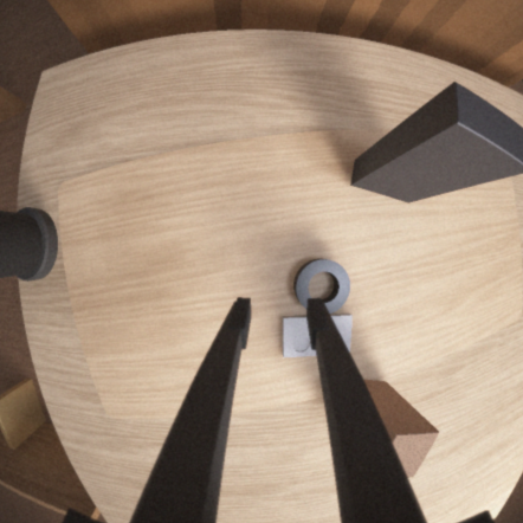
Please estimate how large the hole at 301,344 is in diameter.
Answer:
About 1.9 centimetres
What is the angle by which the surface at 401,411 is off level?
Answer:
About 90 deg
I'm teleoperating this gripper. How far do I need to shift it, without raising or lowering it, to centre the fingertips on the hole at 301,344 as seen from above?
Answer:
About 8.2 centimetres
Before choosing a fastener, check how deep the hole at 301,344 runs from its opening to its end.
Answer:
About 0.3 centimetres
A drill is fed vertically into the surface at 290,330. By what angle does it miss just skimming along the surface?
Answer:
About 89 deg
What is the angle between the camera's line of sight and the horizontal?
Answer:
About 86 deg
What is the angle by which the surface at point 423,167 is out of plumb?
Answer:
About 0 deg
